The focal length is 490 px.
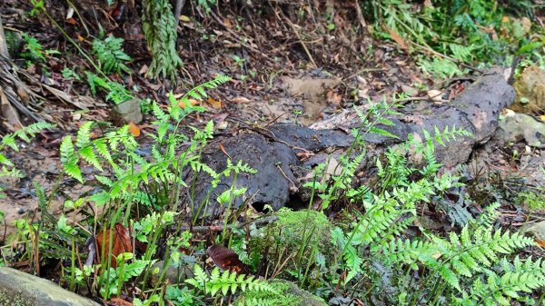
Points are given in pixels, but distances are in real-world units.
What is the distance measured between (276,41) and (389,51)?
2.03 m

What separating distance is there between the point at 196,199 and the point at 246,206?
1.00 ft

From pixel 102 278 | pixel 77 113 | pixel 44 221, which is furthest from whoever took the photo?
pixel 77 113

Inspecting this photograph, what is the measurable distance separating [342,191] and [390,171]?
0.36m

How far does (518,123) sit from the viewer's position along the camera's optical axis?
5.81 m

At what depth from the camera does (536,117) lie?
20.2 feet

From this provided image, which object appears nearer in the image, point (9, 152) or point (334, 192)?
point (334, 192)

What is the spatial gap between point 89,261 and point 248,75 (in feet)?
16.3

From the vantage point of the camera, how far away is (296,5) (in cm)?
802

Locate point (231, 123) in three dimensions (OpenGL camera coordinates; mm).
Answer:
(-465, 337, -5535)

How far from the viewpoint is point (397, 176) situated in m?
3.44

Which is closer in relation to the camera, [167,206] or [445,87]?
[167,206]

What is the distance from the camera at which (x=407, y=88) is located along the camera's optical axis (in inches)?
283

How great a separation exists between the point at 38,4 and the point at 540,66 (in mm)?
7091

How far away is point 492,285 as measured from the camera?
2.27 m

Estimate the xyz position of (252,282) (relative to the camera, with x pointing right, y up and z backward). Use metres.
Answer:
(-0.08, -0.51, -1.92)

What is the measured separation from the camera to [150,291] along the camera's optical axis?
2074mm

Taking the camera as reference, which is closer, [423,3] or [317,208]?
[317,208]

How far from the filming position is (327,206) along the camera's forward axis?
9.78 feet

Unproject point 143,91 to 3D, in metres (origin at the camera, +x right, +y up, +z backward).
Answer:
(-1.48, 0.71, -5.62)

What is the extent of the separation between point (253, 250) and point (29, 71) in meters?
3.73

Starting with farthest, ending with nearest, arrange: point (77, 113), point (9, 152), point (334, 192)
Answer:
point (77, 113), point (9, 152), point (334, 192)

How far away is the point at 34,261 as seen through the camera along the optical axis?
6.53 ft
